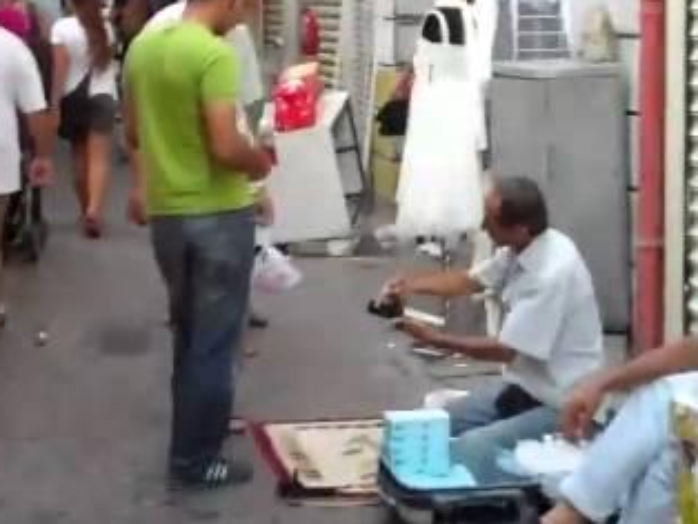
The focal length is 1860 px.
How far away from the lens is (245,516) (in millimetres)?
6114

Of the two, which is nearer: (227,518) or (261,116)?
(227,518)

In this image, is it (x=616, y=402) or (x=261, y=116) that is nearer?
(x=616, y=402)

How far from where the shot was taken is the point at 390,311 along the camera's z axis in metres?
6.83

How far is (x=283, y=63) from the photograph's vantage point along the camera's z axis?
521 inches

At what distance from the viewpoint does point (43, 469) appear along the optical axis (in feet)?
22.1

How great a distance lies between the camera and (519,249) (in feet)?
20.1

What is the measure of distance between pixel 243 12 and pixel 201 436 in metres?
1.45

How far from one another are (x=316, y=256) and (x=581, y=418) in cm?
613

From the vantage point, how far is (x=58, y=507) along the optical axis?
625cm

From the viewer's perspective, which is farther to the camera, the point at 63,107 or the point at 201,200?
the point at 63,107

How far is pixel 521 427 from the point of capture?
6.05 meters

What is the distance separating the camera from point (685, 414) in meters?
4.36

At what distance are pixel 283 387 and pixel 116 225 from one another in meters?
5.24

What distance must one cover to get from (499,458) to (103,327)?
376cm

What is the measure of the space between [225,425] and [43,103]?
2614 millimetres

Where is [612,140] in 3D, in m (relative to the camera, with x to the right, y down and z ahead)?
(1.10, -0.51, 7.84)

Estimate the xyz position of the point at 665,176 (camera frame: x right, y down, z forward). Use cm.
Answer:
(127, -34, 753)

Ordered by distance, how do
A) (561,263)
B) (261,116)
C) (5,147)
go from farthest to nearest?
(261,116)
(5,147)
(561,263)

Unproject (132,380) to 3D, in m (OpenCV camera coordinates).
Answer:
(-0.95, 0.52, 8.16)

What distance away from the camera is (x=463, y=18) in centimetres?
870

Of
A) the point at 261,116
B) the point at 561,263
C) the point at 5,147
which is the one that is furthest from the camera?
the point at 261,116

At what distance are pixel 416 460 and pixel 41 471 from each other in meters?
1.60
